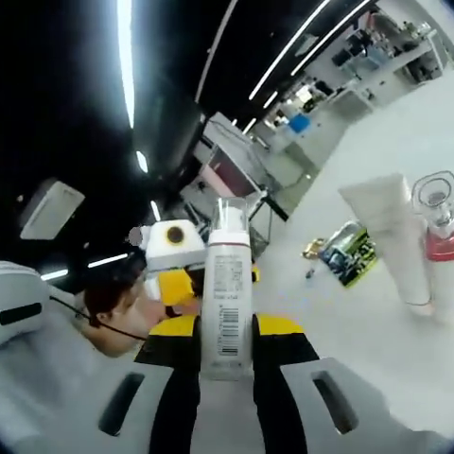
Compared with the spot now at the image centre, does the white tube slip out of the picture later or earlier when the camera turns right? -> later
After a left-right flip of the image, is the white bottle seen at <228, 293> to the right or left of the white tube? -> right
